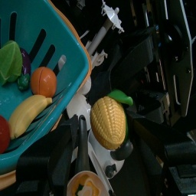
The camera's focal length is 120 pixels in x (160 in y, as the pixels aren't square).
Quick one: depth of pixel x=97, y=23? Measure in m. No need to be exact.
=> 0.32 metres
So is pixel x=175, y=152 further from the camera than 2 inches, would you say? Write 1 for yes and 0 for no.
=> 1
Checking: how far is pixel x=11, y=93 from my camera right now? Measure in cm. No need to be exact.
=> 25 centimetres
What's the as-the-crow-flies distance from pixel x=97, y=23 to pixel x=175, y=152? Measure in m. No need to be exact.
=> 0.31 metres
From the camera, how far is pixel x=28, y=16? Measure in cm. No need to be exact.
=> 26 centimetres
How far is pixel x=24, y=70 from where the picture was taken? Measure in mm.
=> 263 millimetres
